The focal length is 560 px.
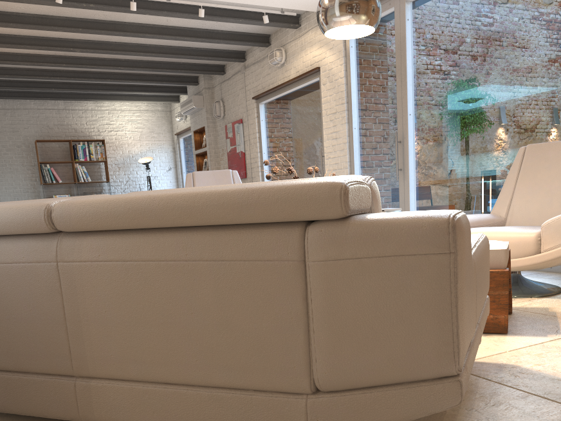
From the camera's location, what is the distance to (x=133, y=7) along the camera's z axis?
6326mm

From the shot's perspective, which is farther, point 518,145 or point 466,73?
point 466,73

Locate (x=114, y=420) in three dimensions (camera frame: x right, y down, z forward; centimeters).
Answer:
(-51, 64, 164)

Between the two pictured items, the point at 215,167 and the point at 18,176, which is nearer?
the point at 215,167

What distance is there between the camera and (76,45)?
830cm

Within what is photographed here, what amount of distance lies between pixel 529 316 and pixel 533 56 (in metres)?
2.56

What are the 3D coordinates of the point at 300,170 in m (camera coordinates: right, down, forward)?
(0.29, -0.55, 8.20)

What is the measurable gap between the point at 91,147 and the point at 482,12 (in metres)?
8.98

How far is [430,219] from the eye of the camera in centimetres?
126

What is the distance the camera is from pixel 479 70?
5183 millimetres

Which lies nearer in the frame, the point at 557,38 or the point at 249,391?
the point at 249,391

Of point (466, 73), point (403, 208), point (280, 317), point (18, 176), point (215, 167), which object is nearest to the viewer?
point (280, 317)

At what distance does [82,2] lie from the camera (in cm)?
657

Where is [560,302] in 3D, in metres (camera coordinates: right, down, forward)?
(1.66, 0.54, 3.24)

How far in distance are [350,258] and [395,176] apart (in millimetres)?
5119

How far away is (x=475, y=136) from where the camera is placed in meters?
5.24

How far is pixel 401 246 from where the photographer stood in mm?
1266

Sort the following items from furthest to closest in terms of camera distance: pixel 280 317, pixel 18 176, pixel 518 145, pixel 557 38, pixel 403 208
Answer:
pixel 18 176 → pixel 403 208 → pixel 518 145 → pixel 557 38 → pixel 280 317

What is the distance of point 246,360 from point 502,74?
169 inches

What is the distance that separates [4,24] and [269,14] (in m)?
3.12

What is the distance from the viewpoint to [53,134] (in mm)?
12137

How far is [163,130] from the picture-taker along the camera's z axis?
13.2 m

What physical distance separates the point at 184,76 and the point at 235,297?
9834 mm
